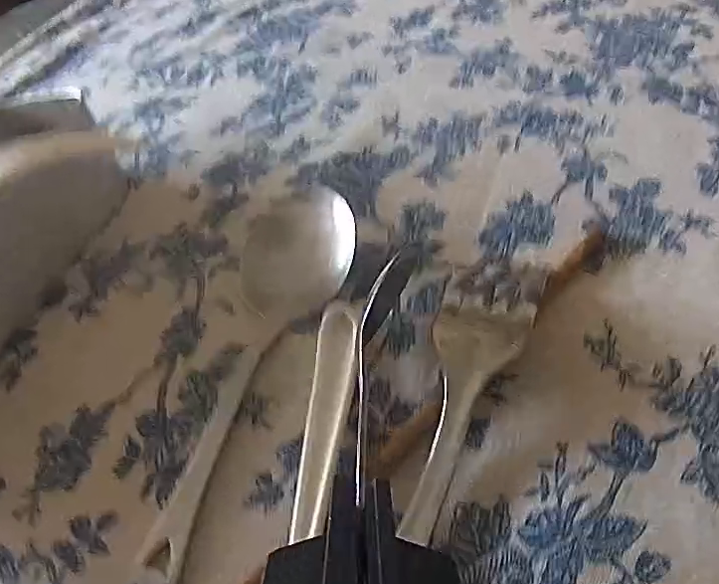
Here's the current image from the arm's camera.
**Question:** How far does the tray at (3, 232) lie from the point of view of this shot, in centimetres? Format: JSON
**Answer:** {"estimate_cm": 22.2}

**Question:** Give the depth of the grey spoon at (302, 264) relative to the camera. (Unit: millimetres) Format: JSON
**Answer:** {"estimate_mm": 210}

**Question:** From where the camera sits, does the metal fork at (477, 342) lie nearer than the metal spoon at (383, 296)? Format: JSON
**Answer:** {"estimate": true}

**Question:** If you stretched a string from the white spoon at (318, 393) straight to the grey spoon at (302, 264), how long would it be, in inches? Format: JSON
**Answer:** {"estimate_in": 2.1}

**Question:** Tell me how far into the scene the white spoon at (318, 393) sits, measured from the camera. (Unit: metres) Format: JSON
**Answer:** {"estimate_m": 0.175}

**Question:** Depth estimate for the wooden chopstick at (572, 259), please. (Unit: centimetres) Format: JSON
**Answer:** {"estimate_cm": 19.2}

